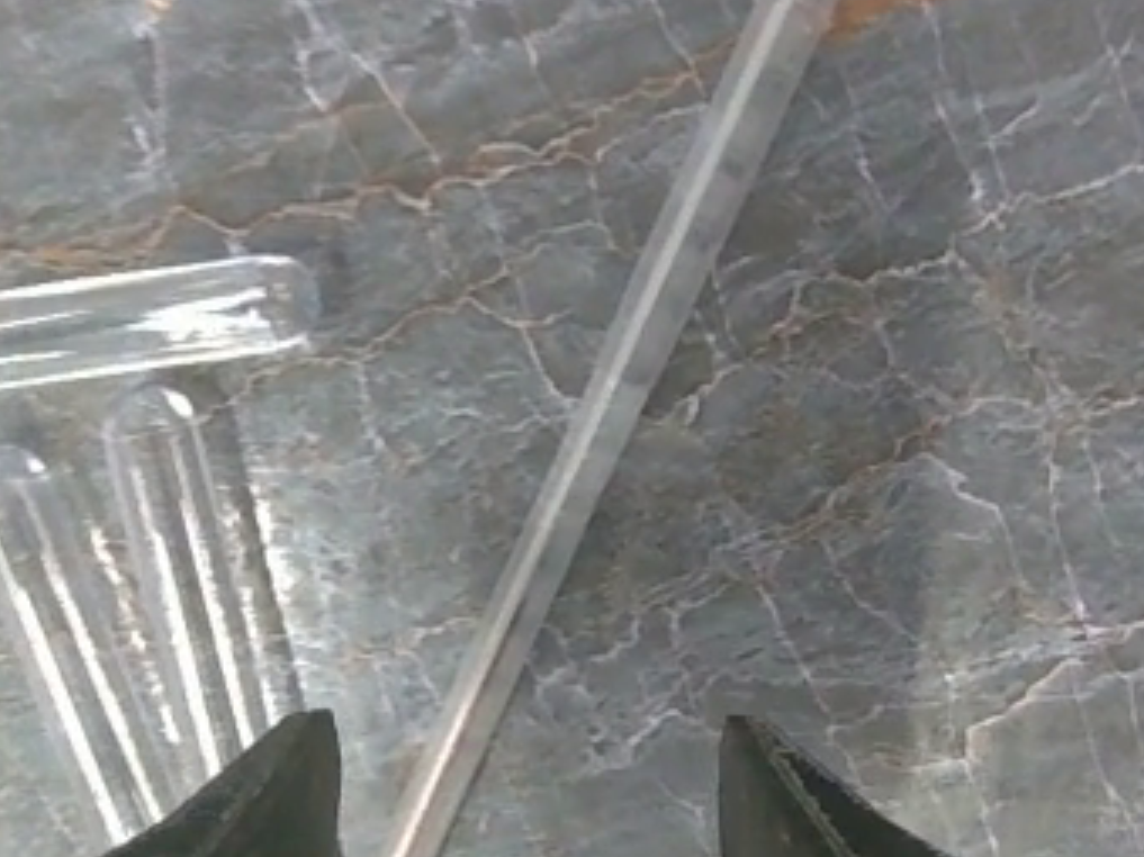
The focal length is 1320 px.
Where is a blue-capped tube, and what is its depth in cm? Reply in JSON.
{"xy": [11, 335], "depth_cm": 18.0}
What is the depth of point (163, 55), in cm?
17.2
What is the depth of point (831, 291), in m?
0.167
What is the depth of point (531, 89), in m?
0.167
